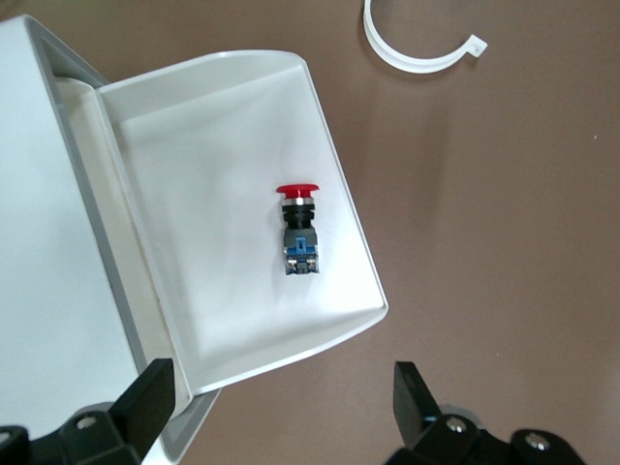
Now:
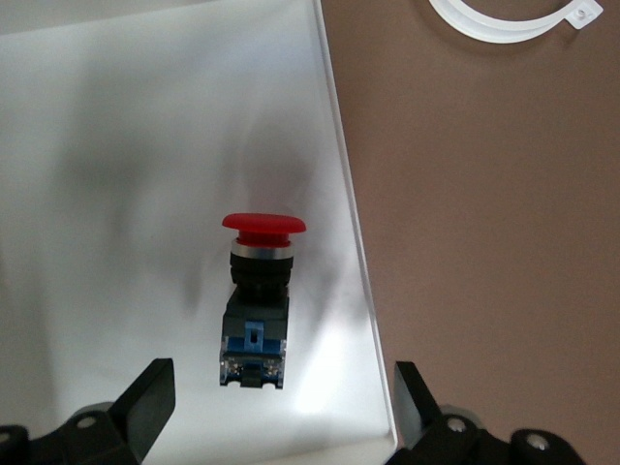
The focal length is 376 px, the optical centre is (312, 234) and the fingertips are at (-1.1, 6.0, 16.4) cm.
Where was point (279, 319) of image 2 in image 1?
[312, 234]
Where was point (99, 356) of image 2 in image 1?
[214, 268]
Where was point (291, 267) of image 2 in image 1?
[314, 209]
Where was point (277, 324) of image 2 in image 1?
[312, 237]
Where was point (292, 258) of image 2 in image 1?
[314, 204]
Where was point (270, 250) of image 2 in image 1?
[303, 199]
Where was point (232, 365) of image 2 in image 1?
[291, 264]
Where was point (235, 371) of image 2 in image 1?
[293, 267]
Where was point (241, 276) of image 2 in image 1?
[289, 215]
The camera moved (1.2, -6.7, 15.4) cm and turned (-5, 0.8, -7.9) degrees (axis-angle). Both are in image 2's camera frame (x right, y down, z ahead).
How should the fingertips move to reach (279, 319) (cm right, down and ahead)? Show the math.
Same point in image 1: (312, 234)
Lens distortion: small
Corrected for the turn = (312, 234) rotated by (5, -0.8, 7.9) degrees = (309, 201)
Shift in y = 201 - 319 = -118 px
Pixels from centre = 201 - 234 = -33 px
Depth = (focal length * move down - pixels from centre * move ahead) / shift = (376 * (-6.7) - (-33) * 15.4) / (-118) = (-2519.2 - (-508.2)) / (-118) = -2011 / (-118) = 17.0 cm
Right of the camera = (x - centre x) * depth / focal length = (279 - 312) * 17.0 / 376 = -1.5 cm
Down from the camera = (y - centre y) * depth / focal length = (319 - 234) * 17.0 / 376 = 3.8 cm
From the fingertips = (right, down, depth) - fingertips = (-1.5, 3.8, 17.0) - (-1.1, 6.0, 16.4) = (-0.4, -2.2, 0.6) cm
If I closed now, would that point be between the fingertips? no
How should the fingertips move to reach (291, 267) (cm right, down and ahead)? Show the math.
Same point in image 1: (314, 209)
Lens distortion: small
Corrected for the turn = (314, 209) rotated by (5, -0.8, 7.9) degrees = (314, 176)
Shift in y = 176 - 267 = -91 px
Pixels from centre = 176 - 234 = -58 px
Depth = (focal length * move down - pixels from centre * move ahead) / shift = (376 * (-6.7) - (-58) * 15.4) / (-91) = (-2519.2 - (-893.2)) / (-91) = -1626 / (-91) = 17.9 cm
Right of the camera = (x - centre x) * depth / focal length = (291 - 312) * 17.9 / 376 = -1.0 cm
Down from the camera = (y - centre y) * depth / focal length = (267 - 234) * 17.9 / 376 = 1.6 cm
From the fingertips = (right, down, depth) - fingertips = (-1.0, 1.6, 17.9) - (-1.1, 6.0, 16.4) = (0.1, -4.4, 1.5) cm
If I closed now, would that point be between the fingertips? no
